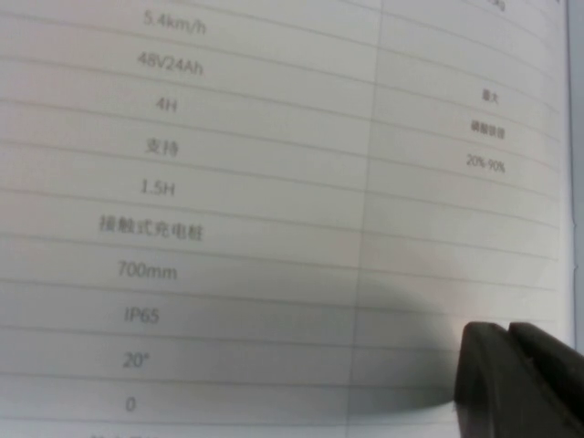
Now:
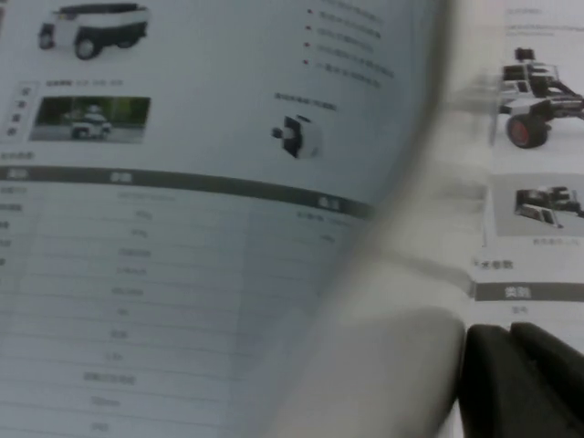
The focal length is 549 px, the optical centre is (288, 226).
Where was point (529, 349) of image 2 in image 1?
on the gripper
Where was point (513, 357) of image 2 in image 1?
on the gripper
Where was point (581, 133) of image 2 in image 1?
out of view
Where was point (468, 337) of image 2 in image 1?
on the gripper
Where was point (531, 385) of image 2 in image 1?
on the gripper
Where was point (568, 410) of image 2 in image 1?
on the gripper
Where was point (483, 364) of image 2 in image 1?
on the gripper
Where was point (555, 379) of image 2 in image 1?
on the gripper
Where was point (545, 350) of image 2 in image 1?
on the gripper
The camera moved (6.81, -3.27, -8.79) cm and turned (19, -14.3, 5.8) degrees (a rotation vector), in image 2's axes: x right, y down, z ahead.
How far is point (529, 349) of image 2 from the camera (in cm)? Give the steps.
Same point in image 1: it moves with the camera, so can't triangulate
Depth: about 9.7 cm
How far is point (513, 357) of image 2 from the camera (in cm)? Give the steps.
Same point in image 1: it moves with the camera, so can't triangulate
Depth: about 9.4 cm
